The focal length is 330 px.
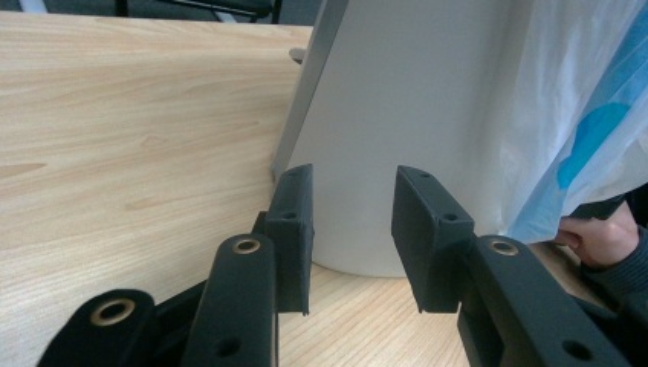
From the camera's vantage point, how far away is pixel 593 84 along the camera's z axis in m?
0.109

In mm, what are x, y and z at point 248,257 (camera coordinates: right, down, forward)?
(-16, 15, 69)

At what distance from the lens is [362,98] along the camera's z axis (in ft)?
0.580

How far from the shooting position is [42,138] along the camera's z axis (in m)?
0.240

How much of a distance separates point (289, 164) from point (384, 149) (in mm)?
77

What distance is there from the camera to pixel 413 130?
0.181m

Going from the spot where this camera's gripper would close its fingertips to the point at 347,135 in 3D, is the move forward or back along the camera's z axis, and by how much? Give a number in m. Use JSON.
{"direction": "forward", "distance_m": 0.079}

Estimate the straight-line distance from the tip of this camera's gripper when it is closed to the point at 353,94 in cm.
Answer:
8.5

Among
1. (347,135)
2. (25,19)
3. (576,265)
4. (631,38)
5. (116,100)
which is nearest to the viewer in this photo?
(631,38)

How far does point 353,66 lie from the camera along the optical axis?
0.169 metres

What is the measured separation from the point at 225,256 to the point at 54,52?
346mm

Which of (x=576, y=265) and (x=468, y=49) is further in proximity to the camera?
(x=576, y=265)

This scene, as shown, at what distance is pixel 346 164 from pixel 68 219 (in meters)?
0.182

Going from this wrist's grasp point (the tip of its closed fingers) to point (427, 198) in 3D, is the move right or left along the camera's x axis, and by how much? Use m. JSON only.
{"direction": "right", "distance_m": 0.017}

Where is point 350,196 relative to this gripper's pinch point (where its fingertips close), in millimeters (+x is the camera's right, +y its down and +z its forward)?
(7, 1, 100)

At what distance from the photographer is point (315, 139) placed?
21.0 cm

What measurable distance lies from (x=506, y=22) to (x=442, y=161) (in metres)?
0.074

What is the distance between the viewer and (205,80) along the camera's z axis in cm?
35.3

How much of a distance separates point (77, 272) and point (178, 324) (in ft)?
0.578

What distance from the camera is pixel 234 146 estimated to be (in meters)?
0.308

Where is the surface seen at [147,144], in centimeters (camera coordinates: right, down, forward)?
(-14.6, -3.2, 27.2)

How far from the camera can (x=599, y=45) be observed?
0.336 feet

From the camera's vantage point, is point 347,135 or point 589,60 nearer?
point 589,60

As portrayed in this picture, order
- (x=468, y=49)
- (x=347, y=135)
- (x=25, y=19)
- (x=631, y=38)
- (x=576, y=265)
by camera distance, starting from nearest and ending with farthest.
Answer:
(x=631, y=38)
(x=468, y=49)
(x=347, y=135)
(x=25, y=19)
(x=576, y=265)

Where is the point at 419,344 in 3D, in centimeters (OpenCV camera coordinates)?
(7.2, 12.1, 24.8)

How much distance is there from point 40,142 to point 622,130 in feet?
1.084

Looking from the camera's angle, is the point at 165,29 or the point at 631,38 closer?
the point at 631,38
